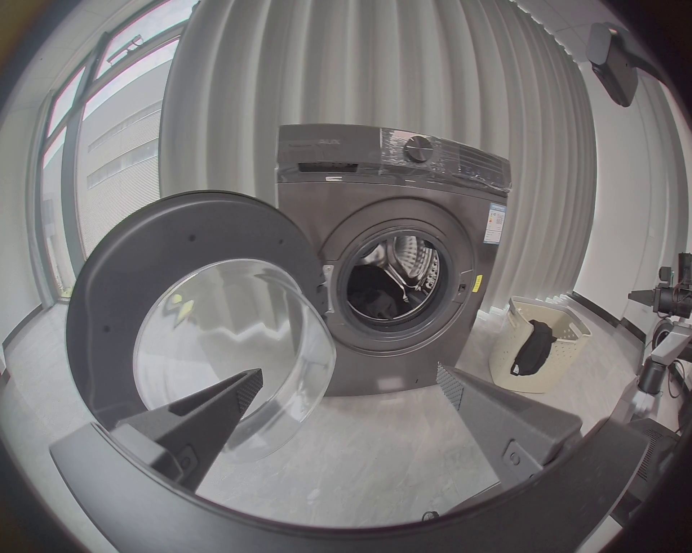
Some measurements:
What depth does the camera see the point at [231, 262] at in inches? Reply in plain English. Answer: From the viewpoint of this photo, the point at [231, 262] is 8.4 inches away.
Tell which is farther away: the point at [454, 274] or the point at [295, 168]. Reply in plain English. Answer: Between the point at [454, 274] and the point at [295, 168], the more distant from the lens is the point at [454, 274].
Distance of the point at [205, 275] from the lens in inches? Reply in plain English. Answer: The point at [205, 275] has a depth from the camera of 7.5 inches.
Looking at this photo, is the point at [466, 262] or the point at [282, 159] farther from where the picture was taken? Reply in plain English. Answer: Between the point at [466, 262] and the point at [282, 159], the one lying at greater depth is the point at [466, 262].
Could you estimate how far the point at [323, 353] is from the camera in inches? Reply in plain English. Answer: The range from the camera to the point at [323, 353] is 12.1 inches.
